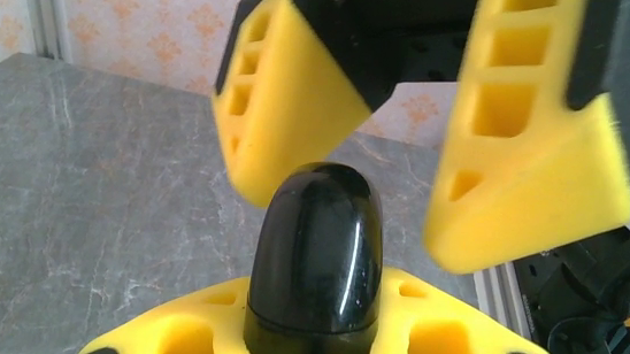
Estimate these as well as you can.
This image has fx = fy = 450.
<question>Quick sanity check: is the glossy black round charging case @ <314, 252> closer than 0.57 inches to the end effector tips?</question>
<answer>No</answer>
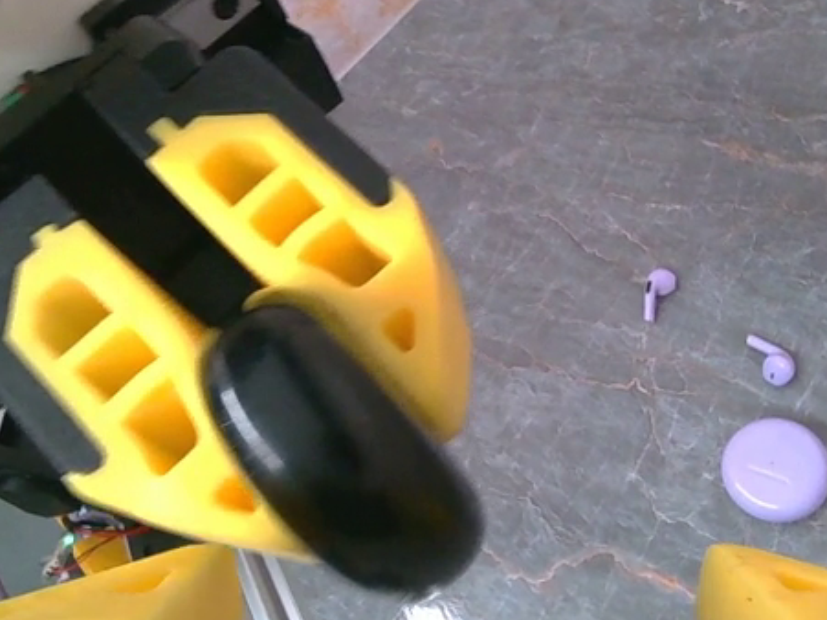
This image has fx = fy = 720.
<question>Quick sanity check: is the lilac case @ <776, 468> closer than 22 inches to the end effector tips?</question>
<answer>Yes</answer>
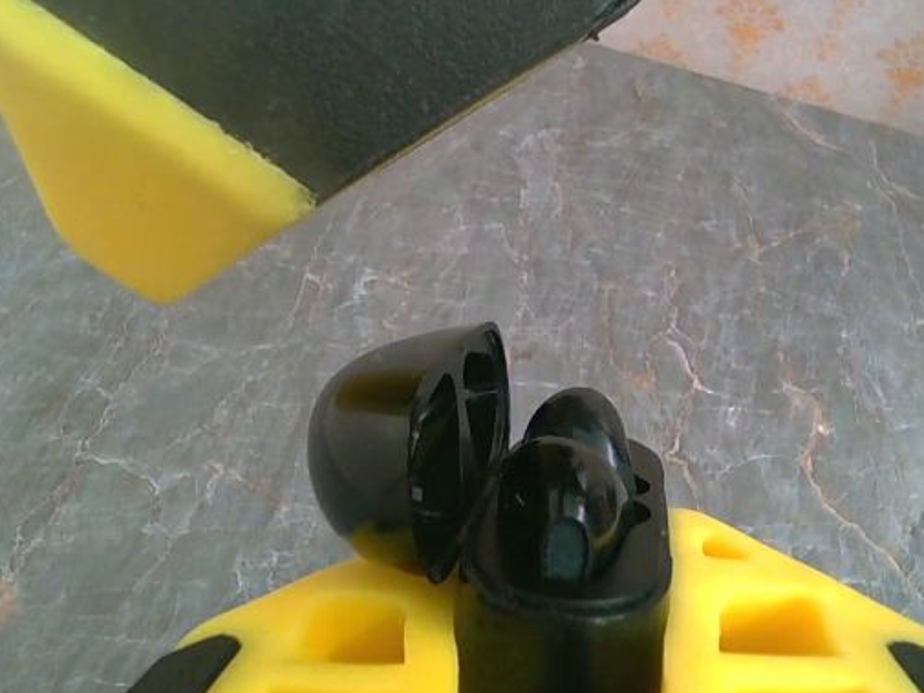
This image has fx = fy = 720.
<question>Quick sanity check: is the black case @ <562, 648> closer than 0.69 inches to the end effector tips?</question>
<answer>No</answer>
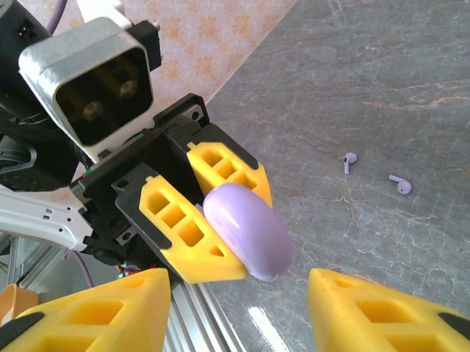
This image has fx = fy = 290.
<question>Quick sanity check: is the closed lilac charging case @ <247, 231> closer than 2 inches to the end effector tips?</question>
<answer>Yes</answer>
